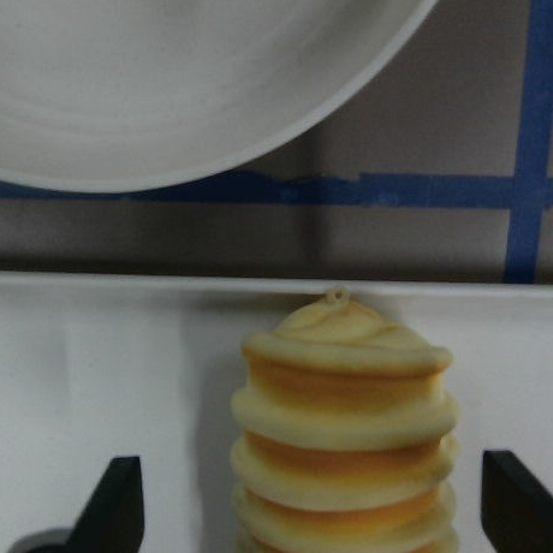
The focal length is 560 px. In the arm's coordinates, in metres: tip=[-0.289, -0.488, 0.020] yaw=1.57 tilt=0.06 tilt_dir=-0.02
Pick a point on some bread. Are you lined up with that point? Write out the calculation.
Bread: at (343, 433)
Spot straight below the gripper: (308, 465)
Gap right in the picture ~ 0.008 m
Gap up in the picture ~ 0.018 m
Picture right, in the arm's axes = (cos(yaw), sin(yaw)) = (cos(1.57), sin(1.57)) = (0.001, 1.000)
Picture up, in the arm's axes = (-sin(yaw), cos(yaw)) = (-1.000, 0.001)
Move = gap right * picture right + gap up * picture up = 0.008 * (0.001, 1.000) + 0.018 * (-1.000, 0.001) = (-0.018, 0.008) m
Goal = tip + move = (-0.289, -0.488) + (-0.018, 0.008) = (-0.307, -0.480) m
Distance to move = sqrt((-0.018)**2 + 0.008**2) = 0.01970 m
Lined up (within 0.02 m)? 0.01970 < 0.02, so yes
